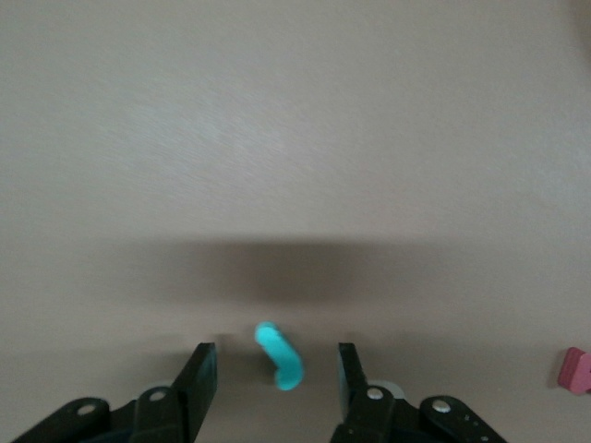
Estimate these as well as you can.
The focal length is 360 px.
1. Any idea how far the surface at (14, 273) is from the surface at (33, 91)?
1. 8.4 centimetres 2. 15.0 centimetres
1
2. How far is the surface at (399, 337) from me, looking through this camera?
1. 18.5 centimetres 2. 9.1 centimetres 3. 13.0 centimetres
1
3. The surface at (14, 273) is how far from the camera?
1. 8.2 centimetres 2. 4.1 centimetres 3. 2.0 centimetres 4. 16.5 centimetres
4
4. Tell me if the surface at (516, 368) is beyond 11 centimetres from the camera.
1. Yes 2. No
1
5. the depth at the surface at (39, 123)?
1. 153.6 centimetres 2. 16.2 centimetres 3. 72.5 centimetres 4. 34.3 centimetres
2
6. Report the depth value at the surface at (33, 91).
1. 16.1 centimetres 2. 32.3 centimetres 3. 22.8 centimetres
1
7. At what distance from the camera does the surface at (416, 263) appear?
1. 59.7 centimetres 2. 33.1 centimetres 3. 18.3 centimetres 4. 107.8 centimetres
3
